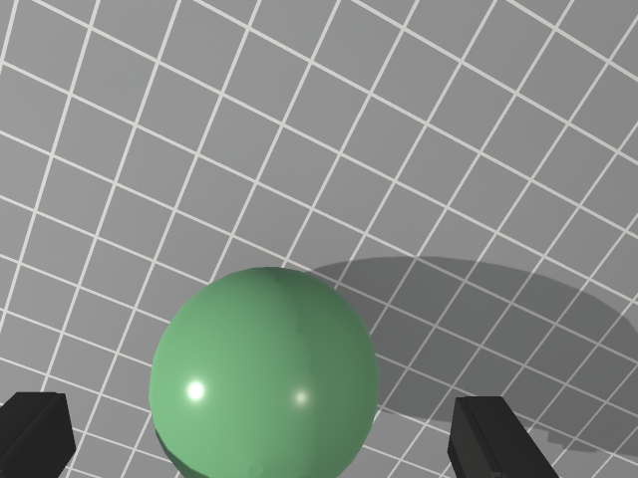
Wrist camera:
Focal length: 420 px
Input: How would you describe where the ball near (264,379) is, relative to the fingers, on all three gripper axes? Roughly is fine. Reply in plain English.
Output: The gripper-frame move from the fingertips to the ball near (264,379) is 0 in right, 1 in up and 1 in back.
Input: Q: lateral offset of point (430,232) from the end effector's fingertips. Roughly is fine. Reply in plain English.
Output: To line the gripper up with point (430,232), it needs to move 2 in right.
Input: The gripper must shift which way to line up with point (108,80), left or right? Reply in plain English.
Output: Relative to my fingers, point (108,80) is on my left.
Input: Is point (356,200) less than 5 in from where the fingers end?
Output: yes
